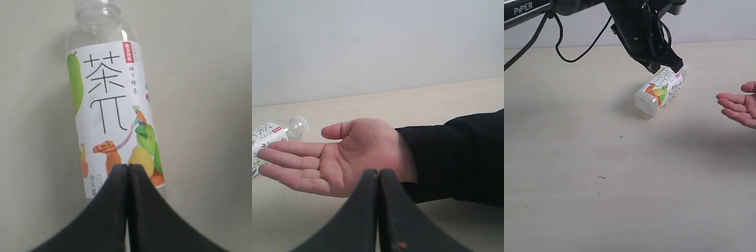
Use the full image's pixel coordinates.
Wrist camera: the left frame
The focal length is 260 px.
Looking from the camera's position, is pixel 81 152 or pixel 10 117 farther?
pixel 10 117

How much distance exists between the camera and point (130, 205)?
0.099 meters

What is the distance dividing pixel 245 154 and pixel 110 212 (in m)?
0.200

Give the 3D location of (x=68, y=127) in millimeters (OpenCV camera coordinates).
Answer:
(-56, 1, 251)

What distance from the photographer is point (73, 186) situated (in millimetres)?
247

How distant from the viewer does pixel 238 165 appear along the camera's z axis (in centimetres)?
24.2

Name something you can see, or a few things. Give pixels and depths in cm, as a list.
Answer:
- bottle [109,105]: 18.8 cm

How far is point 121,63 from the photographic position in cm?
19.1

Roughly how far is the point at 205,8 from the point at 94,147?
0.180m

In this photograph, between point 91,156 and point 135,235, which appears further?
point 91,156

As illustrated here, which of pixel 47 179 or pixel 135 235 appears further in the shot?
pixel 47 179

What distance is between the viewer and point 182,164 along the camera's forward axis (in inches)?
9.61

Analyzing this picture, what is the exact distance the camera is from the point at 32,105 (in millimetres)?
255

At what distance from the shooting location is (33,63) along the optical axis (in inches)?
10.16

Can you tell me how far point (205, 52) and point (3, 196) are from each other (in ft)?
0.778

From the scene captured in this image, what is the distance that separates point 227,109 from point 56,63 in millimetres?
173

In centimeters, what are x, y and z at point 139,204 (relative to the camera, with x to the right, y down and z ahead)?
(0.4, 2.5, 8.4)

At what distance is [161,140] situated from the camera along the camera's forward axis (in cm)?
24.7
